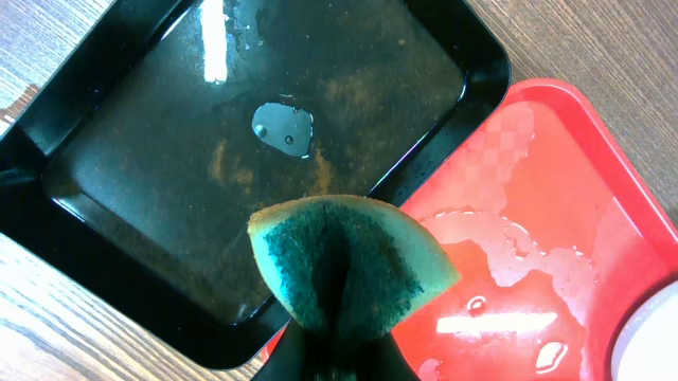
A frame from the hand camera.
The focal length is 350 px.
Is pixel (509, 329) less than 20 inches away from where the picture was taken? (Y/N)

Y.

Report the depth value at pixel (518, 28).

9.5 inches.

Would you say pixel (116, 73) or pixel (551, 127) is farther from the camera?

Pixel (551, 127).

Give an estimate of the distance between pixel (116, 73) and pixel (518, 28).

10.6 inches.

